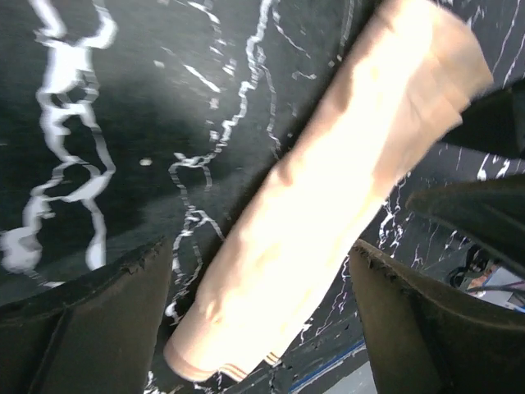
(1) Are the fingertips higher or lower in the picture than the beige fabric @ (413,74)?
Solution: lower
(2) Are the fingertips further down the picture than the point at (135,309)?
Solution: no
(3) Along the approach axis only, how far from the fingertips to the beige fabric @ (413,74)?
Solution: 8.6 centimeters
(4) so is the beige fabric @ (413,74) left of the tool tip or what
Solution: no
